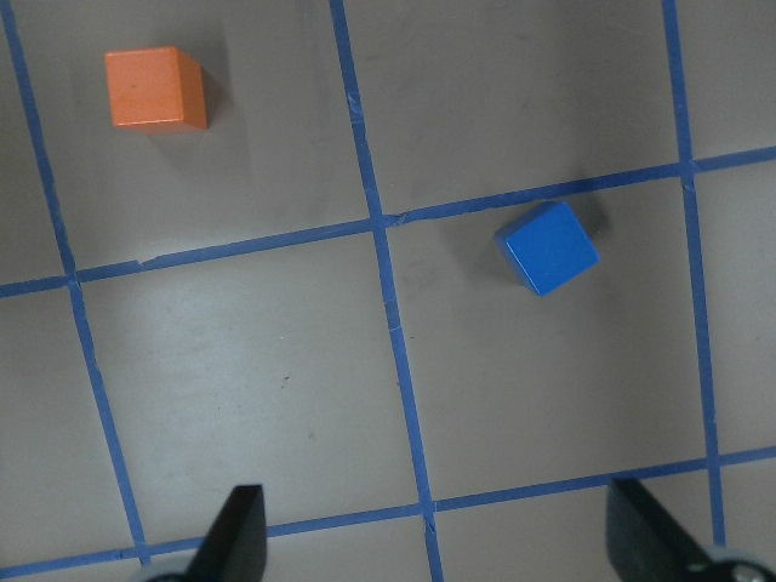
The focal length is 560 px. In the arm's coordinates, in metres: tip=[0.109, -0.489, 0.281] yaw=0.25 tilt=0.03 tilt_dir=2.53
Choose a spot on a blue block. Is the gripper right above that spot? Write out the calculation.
Blue block: pixel (548, 247)
Where the gripper would land: (413, 331)
Gap right in the image ≈ 0.093 m
Gap up in the image ≈ 0.065 m
Image right, in the arm's axes = (cos(yaw), sin(yaw)) = (cos(0.25), sin(0.25)) = (0.969, 0.247)
Image up, in the arm's axes = (-sin(yaw), cos(yaw)) = (-0.247, 0.969)
Move = gap right * image right + gap up * image up = 0.093 * (0.969, 0.247) + 0.065 * (-0.247, 0.969) = (0.074, 0.086) m
Goal = tip + move = (0.109, -0.489) + (0.074, 0.086) = (0.183, -0.403) m
Distance to move = sqrt(0.074^2 + 0.086^2) = 0.113 m
Lined up (within 0.02 m)? 0.113 >= 0.02, so no
